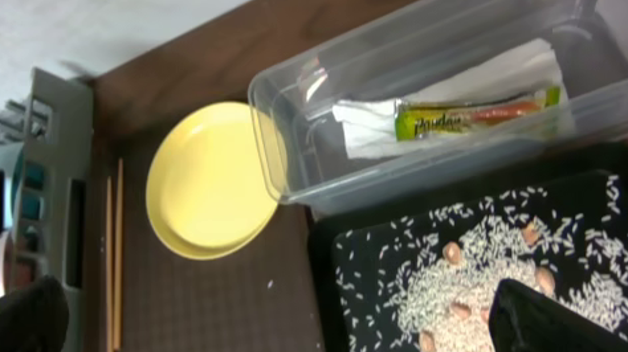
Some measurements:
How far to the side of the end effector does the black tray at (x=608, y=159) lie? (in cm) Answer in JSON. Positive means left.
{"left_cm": -26.7}
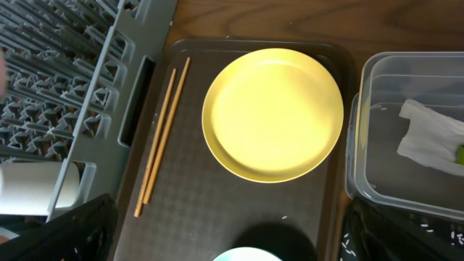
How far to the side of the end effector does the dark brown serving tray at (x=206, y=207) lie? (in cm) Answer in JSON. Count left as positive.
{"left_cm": 3.3}
